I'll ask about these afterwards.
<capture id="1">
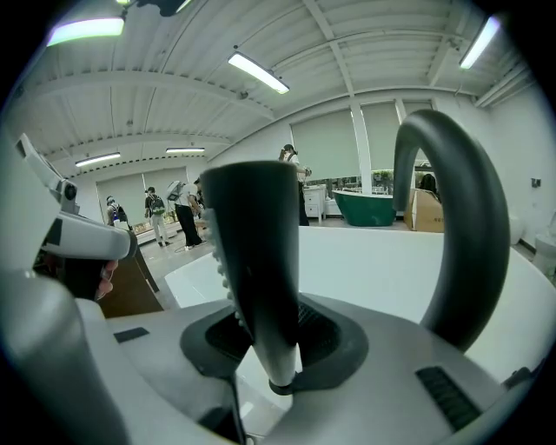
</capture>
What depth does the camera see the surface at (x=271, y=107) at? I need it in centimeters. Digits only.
237
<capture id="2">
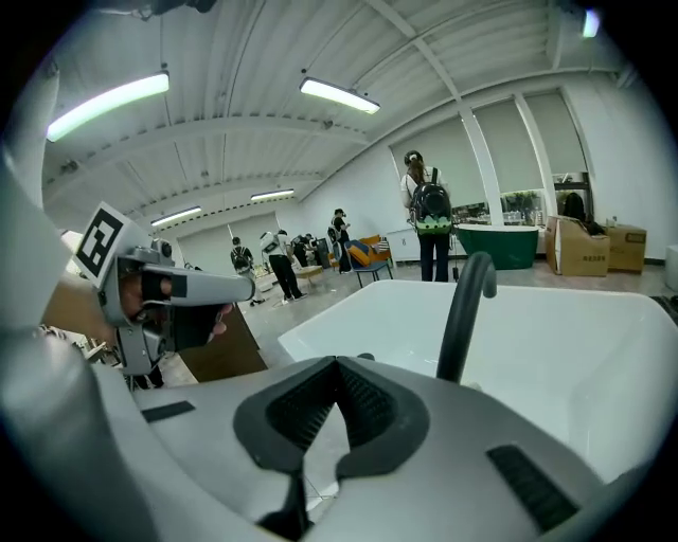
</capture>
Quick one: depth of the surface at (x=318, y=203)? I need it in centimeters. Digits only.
483
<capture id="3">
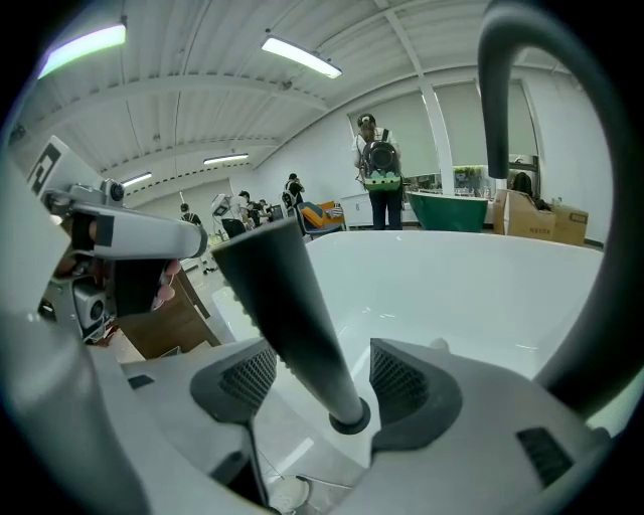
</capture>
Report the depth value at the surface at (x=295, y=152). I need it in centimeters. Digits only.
345
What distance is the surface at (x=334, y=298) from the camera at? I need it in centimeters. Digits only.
79
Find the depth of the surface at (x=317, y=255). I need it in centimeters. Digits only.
77
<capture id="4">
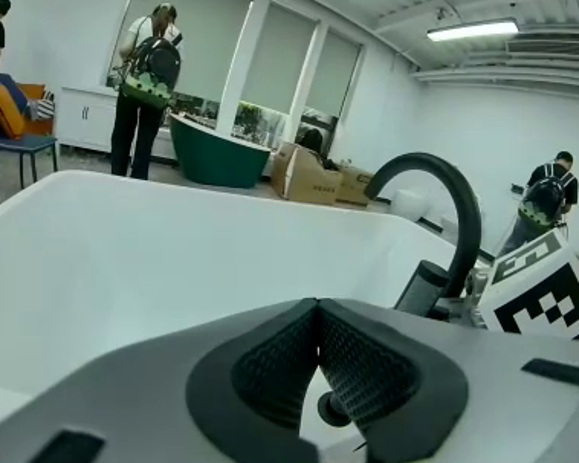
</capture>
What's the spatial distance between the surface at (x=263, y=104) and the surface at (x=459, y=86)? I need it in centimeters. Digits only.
318
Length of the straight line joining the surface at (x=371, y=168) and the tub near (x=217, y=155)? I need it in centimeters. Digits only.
270
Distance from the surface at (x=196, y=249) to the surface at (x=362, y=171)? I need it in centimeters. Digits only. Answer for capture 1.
366
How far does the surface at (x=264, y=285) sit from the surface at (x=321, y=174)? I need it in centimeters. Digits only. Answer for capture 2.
353
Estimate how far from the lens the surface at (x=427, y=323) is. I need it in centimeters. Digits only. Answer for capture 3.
57
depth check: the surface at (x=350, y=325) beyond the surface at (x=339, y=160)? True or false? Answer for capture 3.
false
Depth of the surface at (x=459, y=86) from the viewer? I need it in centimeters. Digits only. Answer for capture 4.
266
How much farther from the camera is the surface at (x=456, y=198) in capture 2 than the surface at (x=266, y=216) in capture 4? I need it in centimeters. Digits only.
152
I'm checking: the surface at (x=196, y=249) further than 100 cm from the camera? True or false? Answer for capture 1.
true
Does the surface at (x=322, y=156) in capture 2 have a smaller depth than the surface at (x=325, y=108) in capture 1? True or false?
false
